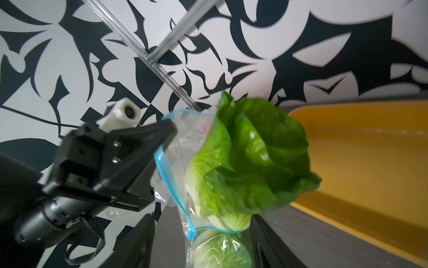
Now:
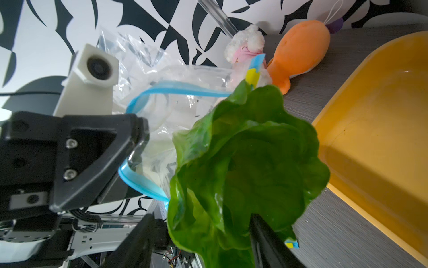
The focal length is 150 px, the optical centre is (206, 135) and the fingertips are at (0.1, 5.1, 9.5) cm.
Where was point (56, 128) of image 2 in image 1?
[103, 137]
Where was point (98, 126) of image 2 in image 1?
[141, 129]
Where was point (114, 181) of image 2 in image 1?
[149, 164]
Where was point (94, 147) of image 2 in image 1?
[128, 149]
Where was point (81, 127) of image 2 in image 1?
[126, 133]
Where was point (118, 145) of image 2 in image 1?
[159, 134]
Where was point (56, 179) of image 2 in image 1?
[105, 166]
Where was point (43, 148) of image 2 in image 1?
[95, 148]
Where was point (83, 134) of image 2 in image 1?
[124, 140]
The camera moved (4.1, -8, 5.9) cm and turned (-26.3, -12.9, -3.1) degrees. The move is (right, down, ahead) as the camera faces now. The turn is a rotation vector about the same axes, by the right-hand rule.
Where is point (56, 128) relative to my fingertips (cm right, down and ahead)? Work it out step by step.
Match in image 1: (103, 137)
Lens distortion: small
With the camera's turn undone = (103, 137) rotated by (26.3, 12.9, 3.1) degrees = (141, 63)
Parallax in x = 141 − 56 = 85 px
Pixels from centre = 141 − 206 = -65 px
Depth = (focal length × move right − pixels from centre × move ahead) / parallax = (150 × 4.1 − (-65) × 5.9) / 85 = (615 − (-383.5)) / 85 = 998.5 / 85 = 11.7 cm
Right of the camera = (x − centre x) × depth / focal length = (56 − 206) × 11.7 / 150 = -11.7 cm
Down from the camera = (y − centre y) × depth / focal length = (128 − 135) × 11.7 / 150 = -0.5 cm
Offset = (right, down, depth) − fingertips = (-11.7, -0.5, 11.7) − (0.1, 5.1, 9.5) = (-11.8, -5.6, 2.2) cm
If I closed now, would that point be between the fingertips? no
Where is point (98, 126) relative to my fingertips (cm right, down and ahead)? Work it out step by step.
Match in image 1: (141, 129)
Lens distortion: small
With the camera's turn undone = (141, 129) rotated by (26.3, 12.9, 3.1) degrees = (175, 53)
Parallax in x = 175 − 98 = 77 px
Pixels from centre = 175 − 206 = -31 px
Depth = (focal length × move right − pixels from centre × move ahead) / parallax = (150 × 4.1 − (-31) × 5.9) / 77 = (615 − (-182.9)) / 77 = 797.9 / 77 = 10.4 cm
Right of the camera = (x − centre x) × depth / focal length = (98 − 206) × 10.4 / 150 = -7.5 cm
Down from the camera = (y − centre y) × depth / focal length = (126 − 135) × 10.4 / 150 = -0.6 cm
Offset = (right, down, depth) − fingertips = (-7.5, -0.6, 10.4) − (0.1, 5.1, 9.5) = (-7.6, -5.7, 0.9) cm
If I closed now, would that point be between the fingertips? no
